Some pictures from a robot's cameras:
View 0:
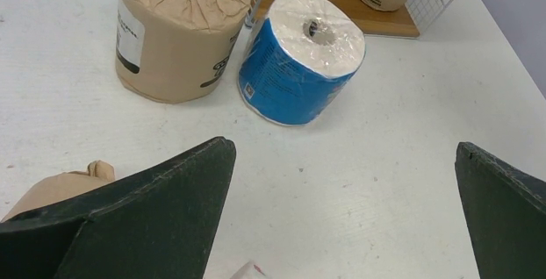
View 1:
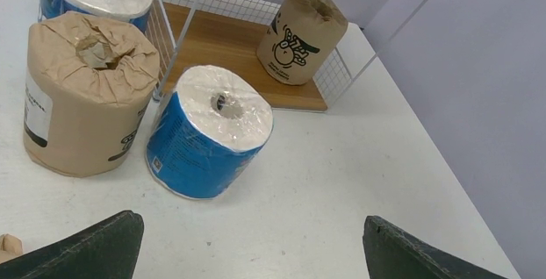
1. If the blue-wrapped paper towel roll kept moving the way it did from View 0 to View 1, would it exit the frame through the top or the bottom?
the bottom
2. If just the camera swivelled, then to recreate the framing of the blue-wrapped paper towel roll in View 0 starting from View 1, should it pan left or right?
left
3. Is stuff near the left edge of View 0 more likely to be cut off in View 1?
yes
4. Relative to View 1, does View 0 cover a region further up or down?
down
